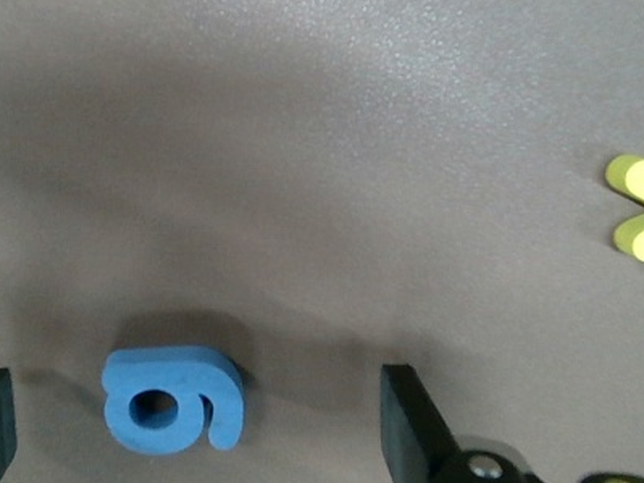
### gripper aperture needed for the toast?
Not in view

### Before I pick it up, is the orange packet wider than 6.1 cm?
Not in frame

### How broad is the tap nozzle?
Not in this picture

